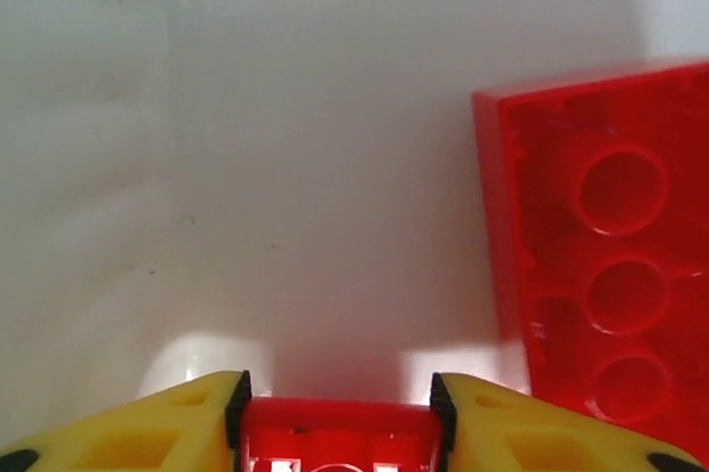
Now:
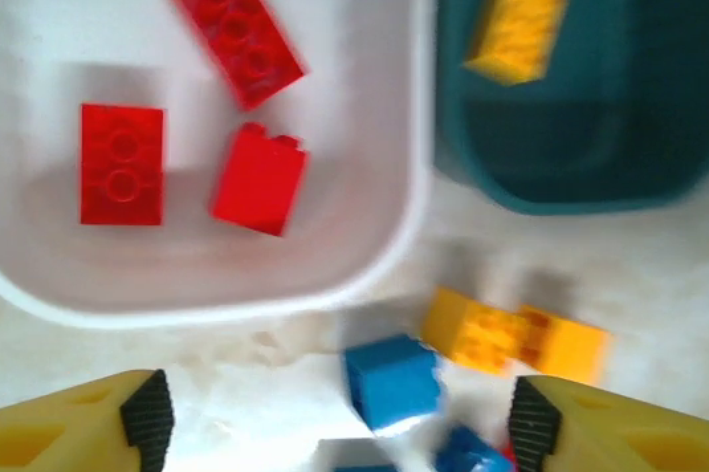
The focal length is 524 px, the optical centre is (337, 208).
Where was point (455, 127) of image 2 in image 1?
out of view
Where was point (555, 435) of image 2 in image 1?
on the gripper
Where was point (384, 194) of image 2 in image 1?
out of view
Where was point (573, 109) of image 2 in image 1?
out of view
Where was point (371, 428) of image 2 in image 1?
out of view
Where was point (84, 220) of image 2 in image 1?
out of view
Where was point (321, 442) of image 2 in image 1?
out of view
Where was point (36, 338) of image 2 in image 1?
out of view
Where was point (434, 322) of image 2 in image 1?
out of view
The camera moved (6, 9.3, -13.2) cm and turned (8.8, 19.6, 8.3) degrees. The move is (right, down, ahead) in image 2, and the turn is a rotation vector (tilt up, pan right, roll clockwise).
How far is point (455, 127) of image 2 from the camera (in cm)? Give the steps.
In image 1: out of view, so can't triangulate
Estimated depth ≈ 20.6 cm
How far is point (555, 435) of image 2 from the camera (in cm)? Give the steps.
In image 1: it moves with the camera, so can't triangulate
Estimated depth ≈ 8.0 cm
